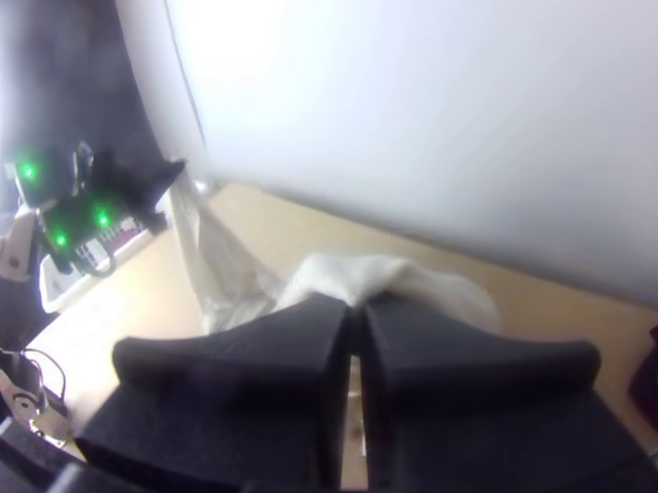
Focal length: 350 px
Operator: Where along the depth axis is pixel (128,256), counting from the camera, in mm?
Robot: It's 739 mm away.
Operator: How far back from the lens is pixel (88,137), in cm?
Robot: Looks like 129.7 cm.
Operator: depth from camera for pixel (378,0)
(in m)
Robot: Its depth is about 0.480 m.
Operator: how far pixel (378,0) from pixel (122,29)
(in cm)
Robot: I get 143.1 cm.
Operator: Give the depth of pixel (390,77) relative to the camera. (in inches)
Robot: 22.3 in or so.
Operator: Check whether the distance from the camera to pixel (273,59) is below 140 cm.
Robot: Yes
